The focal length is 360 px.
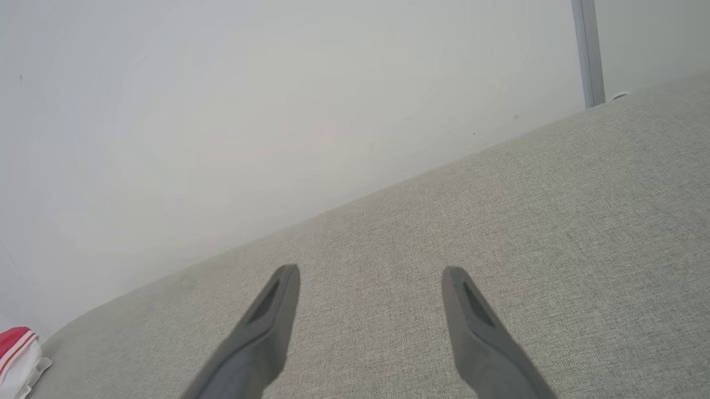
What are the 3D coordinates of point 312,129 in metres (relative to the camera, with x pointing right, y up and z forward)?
(-0.068, 0.111, 0.587)

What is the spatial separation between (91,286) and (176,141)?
426 millimetres

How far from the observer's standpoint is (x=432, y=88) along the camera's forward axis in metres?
0.548

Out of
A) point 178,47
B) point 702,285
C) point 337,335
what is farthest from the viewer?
point 178,47

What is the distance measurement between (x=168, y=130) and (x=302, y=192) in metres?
0.234

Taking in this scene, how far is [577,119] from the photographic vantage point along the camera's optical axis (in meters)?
0.375

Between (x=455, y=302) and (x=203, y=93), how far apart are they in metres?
0.564

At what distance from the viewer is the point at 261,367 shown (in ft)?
0.264

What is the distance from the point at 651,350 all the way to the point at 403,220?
21.3cm

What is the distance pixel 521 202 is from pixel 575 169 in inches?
2.20

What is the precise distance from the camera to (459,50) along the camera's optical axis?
522 millimetres

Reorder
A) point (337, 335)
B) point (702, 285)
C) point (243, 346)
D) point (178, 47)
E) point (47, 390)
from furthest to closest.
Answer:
1. point (178, 47)
2. point (47, 390)
3. point (337, 335)
4. point (702, 285)
5. point (243, 346)

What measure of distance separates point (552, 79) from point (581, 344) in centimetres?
46.8

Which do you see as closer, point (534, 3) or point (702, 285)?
point (702, 285)

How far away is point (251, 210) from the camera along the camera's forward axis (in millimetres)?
659

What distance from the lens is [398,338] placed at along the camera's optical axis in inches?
9.17

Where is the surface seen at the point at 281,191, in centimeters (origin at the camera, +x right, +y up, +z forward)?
(-12.9, 1.4, 63.8)

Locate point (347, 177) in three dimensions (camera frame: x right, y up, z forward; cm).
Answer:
(-1.3, 3.6, 62.3)

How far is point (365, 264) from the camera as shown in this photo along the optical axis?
0.313 m

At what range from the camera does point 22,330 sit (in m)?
0.497

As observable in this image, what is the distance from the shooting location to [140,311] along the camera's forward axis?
46.7cm
